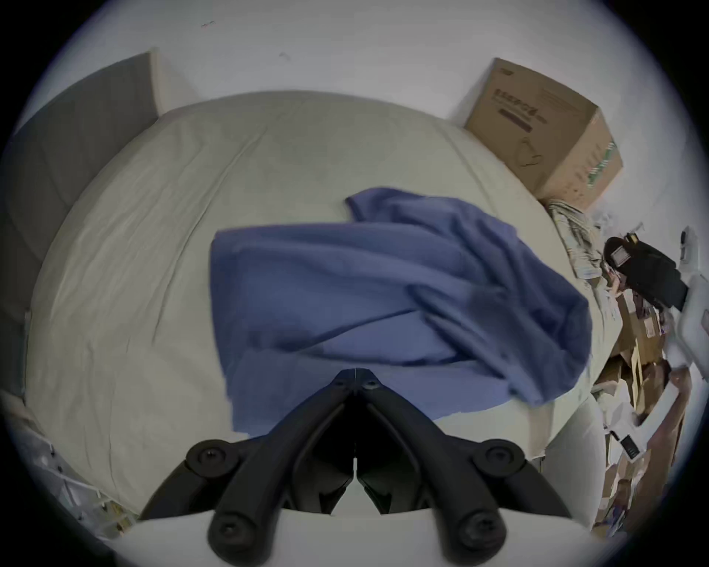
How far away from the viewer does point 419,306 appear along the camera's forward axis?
7.47 inches

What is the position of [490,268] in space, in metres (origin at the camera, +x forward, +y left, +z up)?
(0.224, -0.167, 0.019)

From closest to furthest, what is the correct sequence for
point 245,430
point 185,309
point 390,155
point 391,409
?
point 391,409
point 245,430
point 185,309
point 390,155

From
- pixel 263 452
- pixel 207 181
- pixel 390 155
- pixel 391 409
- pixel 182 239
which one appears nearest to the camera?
pixel 263 452

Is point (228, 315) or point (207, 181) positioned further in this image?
point (207, 181)

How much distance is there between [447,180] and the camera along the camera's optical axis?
1.175ft

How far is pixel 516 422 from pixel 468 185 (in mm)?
433

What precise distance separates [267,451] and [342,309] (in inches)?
5.31

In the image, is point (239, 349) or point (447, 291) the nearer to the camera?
point (239, 349)

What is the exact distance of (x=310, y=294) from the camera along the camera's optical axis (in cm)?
17.6

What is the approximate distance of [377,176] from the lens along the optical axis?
0.305 m

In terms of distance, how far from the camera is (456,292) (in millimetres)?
199

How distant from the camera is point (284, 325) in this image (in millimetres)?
168

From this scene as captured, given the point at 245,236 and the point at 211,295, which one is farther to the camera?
the point at 245,236

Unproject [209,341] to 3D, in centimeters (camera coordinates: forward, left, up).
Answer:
(14.5, 12.2, -4.8)

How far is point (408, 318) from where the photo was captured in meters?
0.180

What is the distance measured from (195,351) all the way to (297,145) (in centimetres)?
35.6

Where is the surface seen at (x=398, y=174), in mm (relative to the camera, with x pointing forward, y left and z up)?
(323, -75, 187)

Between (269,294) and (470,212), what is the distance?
0.279m

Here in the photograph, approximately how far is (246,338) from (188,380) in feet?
0.213

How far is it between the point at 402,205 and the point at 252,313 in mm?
205

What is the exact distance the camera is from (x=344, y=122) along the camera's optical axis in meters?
0.421

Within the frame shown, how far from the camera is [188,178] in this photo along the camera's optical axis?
23.3 cm
